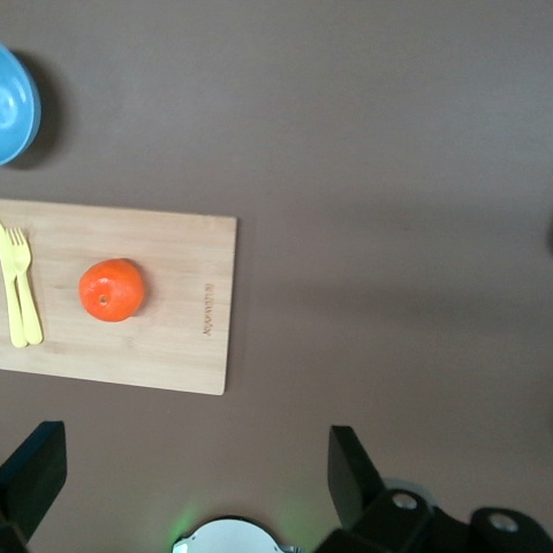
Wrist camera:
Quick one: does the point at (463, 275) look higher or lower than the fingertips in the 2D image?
higher
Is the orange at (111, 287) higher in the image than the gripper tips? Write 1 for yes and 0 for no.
1
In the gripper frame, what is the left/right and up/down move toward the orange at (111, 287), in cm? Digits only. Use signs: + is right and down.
(-12.2, -2.4)
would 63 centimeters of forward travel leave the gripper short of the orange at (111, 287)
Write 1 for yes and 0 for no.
0
